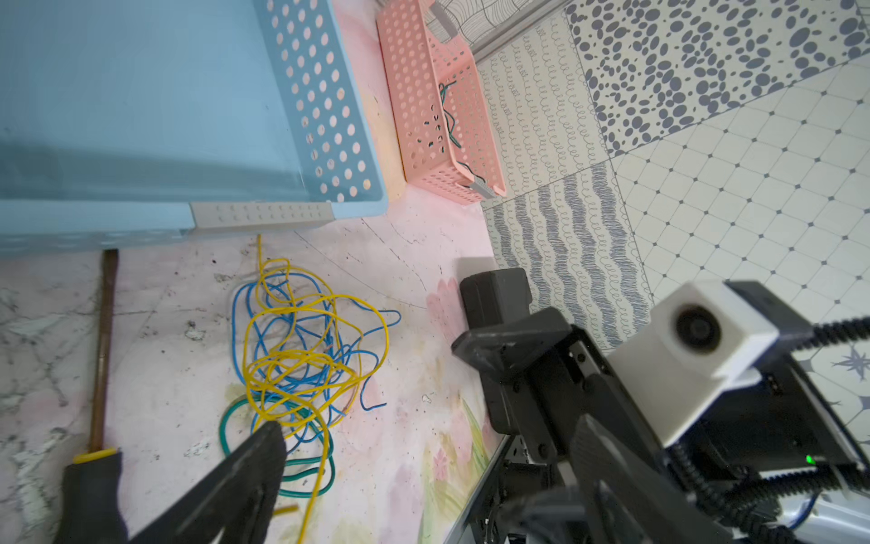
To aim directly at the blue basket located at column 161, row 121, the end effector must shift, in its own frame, up.
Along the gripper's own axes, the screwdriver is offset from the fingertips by 0.14 metres left, 0.06 metres down and 0.01 metres forward.
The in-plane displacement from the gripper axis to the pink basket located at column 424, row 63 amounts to 0.01 metres left and 0.13 metres up.
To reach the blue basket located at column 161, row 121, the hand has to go left.
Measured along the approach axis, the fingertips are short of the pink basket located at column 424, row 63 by 0.43 metres.
